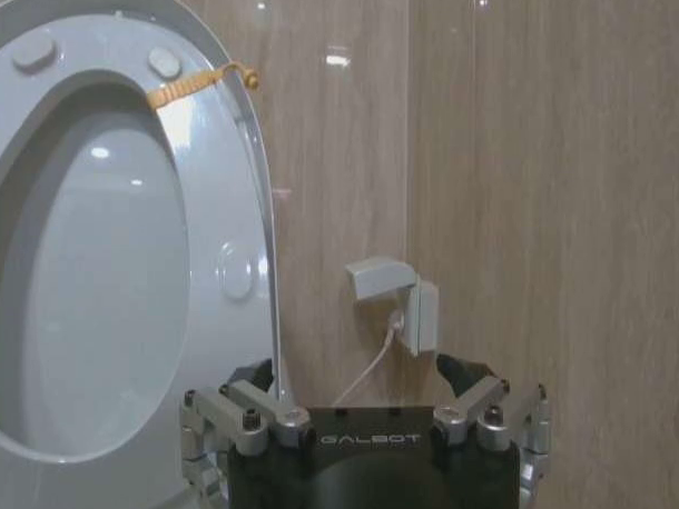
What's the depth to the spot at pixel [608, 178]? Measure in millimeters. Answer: Close to 368 mm.
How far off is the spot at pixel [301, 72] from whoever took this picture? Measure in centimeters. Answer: Estimated at 72.7 cm.
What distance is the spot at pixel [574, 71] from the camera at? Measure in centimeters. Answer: 40.9 cm from the camera.
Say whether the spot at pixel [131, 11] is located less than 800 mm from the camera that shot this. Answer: Yep.
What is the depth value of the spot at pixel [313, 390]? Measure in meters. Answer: The depth is 0.707 m.
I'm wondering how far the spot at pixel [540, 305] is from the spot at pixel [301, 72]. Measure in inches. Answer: I get 21.2 in.
